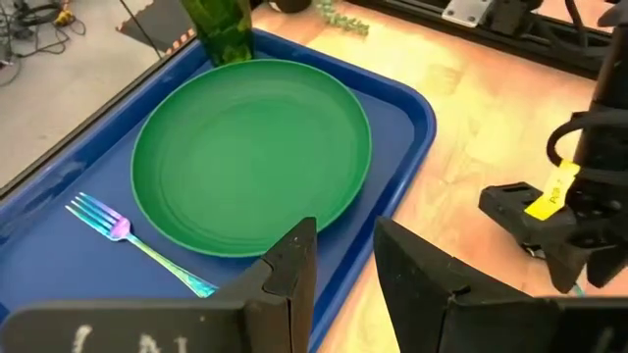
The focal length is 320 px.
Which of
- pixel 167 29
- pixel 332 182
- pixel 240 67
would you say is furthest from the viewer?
pixel 167 29

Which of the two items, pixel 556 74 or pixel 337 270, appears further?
pixel 556 74

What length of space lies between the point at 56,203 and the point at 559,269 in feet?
1.648

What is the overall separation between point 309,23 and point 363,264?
381 millimetres

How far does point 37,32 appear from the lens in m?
1.942

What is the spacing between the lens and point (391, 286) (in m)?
0.087

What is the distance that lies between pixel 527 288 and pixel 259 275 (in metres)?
0.307

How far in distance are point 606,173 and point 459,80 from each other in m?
0.234

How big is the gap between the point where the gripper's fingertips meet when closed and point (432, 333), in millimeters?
49

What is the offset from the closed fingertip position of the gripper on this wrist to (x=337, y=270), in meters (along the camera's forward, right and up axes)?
(0.190, 0.009, -0.067)

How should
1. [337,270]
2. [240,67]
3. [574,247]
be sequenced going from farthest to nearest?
[240,67]
[337,270]
[574,247]

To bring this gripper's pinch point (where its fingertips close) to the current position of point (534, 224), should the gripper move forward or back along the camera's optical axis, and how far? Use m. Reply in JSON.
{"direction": "forward", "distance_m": 0.098}

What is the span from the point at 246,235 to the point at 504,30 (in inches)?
16.53

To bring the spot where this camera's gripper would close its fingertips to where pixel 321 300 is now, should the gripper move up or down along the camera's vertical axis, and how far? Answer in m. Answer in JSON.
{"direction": "down", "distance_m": 0.090}

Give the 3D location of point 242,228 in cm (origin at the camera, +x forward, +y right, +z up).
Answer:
(31.7, -7.4, -5.0)

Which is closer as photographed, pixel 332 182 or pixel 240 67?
pixel 332 182

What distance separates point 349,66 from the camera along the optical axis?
15.89 inches

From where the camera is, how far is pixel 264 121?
1.263 feet

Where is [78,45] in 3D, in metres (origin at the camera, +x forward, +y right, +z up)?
(1.864, -1.416, 0.793)

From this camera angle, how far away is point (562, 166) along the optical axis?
232 mm

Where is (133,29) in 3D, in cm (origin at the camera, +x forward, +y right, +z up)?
(190.4, -110.7, 90.4)

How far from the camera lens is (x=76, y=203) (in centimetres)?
34.9

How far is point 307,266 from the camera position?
0.246 feet

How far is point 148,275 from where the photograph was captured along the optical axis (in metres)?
0.308

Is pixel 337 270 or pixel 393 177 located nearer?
pixel 337 270

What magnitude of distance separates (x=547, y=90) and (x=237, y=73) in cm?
38.7

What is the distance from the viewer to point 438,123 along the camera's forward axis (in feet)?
1.248
